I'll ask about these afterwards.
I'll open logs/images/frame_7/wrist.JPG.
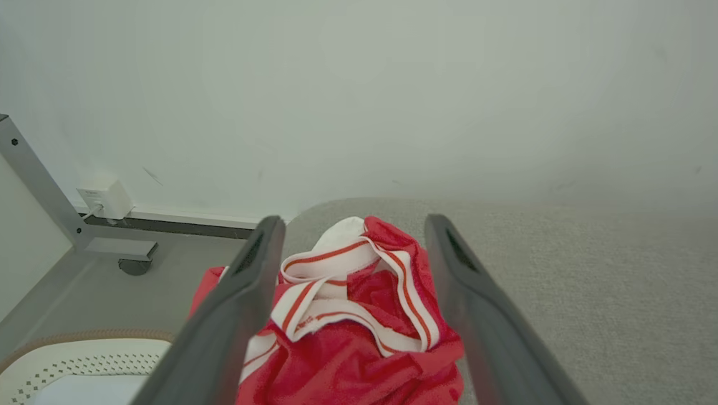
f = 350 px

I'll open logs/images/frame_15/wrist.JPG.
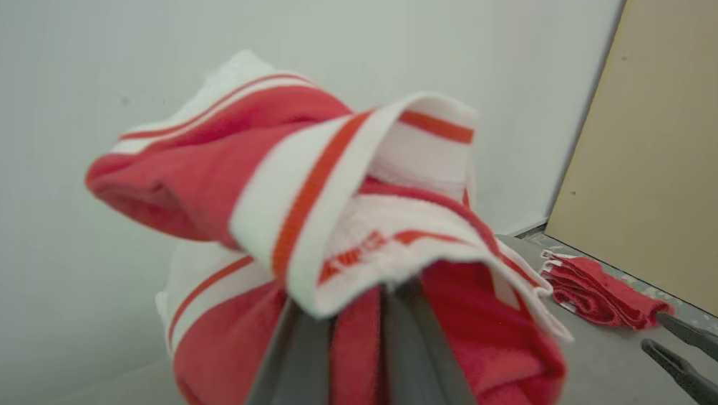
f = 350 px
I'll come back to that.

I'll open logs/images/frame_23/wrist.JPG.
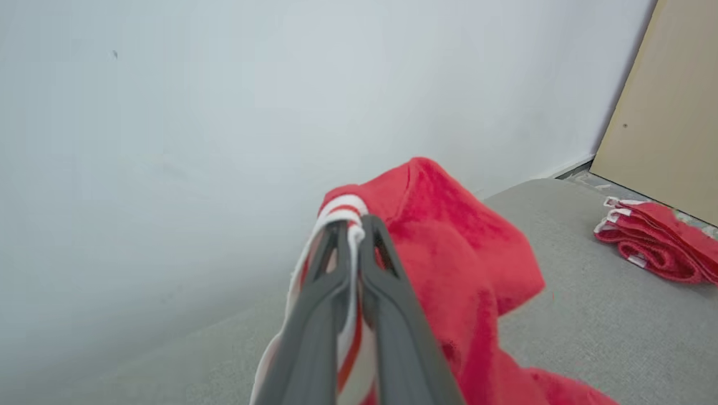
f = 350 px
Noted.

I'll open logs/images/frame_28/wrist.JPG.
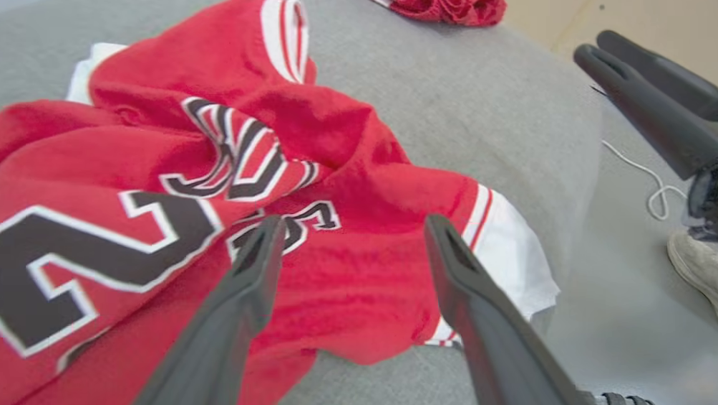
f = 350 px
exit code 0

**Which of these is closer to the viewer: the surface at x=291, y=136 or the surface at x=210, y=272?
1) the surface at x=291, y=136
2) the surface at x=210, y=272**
2

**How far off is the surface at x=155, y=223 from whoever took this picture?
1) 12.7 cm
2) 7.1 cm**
1

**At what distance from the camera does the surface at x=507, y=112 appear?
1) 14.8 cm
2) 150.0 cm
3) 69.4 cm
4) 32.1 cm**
4

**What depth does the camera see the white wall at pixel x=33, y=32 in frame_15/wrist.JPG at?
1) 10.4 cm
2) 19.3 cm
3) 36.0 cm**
3

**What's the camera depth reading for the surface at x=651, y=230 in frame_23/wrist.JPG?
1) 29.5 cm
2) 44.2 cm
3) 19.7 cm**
2

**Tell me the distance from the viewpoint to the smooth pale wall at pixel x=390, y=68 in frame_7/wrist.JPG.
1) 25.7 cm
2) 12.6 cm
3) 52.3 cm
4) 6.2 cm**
3

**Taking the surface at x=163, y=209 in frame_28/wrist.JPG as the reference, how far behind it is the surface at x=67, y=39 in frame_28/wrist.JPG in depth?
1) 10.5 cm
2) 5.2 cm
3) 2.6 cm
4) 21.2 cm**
1

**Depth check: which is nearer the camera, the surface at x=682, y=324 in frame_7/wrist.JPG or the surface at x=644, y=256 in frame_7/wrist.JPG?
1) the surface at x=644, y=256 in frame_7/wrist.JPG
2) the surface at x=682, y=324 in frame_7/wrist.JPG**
2

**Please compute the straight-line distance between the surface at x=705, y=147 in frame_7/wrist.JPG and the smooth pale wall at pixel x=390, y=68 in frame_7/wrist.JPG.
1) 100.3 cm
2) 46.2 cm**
2

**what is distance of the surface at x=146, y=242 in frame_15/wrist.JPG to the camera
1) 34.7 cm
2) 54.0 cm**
2

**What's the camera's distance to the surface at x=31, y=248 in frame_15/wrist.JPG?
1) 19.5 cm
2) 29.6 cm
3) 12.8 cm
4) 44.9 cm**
4

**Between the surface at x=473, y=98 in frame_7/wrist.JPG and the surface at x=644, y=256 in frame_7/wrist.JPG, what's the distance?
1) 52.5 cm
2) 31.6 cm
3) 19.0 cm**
2

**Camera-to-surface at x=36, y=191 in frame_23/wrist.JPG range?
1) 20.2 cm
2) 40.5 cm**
2

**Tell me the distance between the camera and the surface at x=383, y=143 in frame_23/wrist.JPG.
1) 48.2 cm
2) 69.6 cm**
2

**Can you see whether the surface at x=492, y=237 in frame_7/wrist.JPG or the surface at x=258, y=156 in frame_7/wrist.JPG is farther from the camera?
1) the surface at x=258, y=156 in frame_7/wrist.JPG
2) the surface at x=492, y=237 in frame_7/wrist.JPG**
1

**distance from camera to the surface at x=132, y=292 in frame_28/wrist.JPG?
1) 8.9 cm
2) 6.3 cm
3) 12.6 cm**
3

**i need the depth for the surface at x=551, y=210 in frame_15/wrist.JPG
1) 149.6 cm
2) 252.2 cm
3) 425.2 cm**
1

